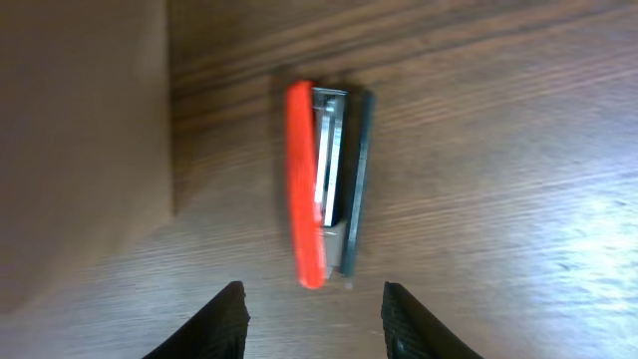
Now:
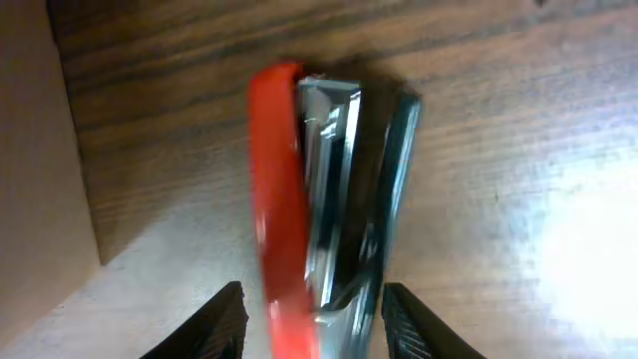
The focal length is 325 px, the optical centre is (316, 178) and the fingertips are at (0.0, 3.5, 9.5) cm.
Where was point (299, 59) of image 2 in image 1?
[310, 78]
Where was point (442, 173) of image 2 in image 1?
[388, 137]
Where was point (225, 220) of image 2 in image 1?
[261, 180]
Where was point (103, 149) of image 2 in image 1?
[183, 133]
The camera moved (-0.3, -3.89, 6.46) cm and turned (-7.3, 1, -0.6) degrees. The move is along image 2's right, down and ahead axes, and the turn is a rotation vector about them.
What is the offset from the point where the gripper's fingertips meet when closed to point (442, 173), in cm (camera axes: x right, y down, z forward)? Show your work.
Match in image 1: (388, 137)
Lens distortion: small
With the camera's turn undone = (388, 137) rotated by (7.3, -1, 0.6) degrees = (384, 95)
Parallax in y = 95 - 173 = -78 px
Pixels from centre = 95 - 178 = -83 px
Depth = (focal length × move down - pixels from centre × move ahead) / parallax = (325 × (-3.89) - (-83) × 6.46) / (-78) = (-1264.25 - (-536.18)) / (-78) = -728.07 / (-78) = 9.3 cm
Right of the camera = (x - centre x) × depth / focal length = (442 - 316) × 9.3 / 325 = 3.6 cm
Down from the camera = (y - centre y) × depth / focal length = (173 - 178) × 9.3 / 325 = -0.1 cm
Offset = (right, down, depth) - fingertips = (3.6, -0.1, 9.3) - (0.0, 3.5, 9.5) = (3.6, -3.6, -0.2) cm
Between the fingers? no
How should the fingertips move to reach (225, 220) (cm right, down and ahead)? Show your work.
Match in image 1: (261, 180)
Lens distortion: small
With the camera's turn undone = (261, 180) rotated by (7.3, -1, 0.6) degrees = (255, 138)
Parallax in y = 138 - 220 = -82 px
Pixels from centre = 138 - 178 = -40 px
Depth = (focal length × move down - pixels from centre × move ahead) / parallax = (325 × (-3.89) - (-40) × 6.46) / (-82) = (-1264.25 - (-258.4)) / (-82) = -1005.85 / (-82) = 12.3 cm
Right of the camera = (x - centre x) × depth / focal length = (225 - 316) × 12.3 / 325 = -3.4 cm
Down from the camera = (y - centre y) × depth / focal length = (220 - 178) × 12.3 / 325 = 1.6 cm
Offset = (right, down, depth) - fingertips = (-3.4, 1.6, 12.3) - (0.0, 3.5, 9.5) = (-3.4, -1.9, 2.8) cm
Between the fingers? no
